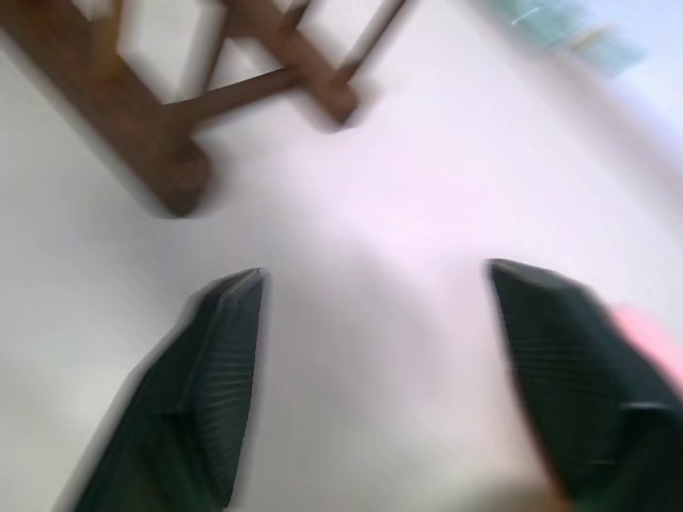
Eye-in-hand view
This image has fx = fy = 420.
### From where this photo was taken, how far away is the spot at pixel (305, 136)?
21.4 centimeters

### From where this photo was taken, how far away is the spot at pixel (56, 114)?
15.2 centimeters

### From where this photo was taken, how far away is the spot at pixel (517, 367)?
8.6 centimeters

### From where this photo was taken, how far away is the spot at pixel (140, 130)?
14.8 centimeters

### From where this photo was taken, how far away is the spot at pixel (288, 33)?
20.5 centimeters

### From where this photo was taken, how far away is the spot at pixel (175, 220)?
15.5 centimeters

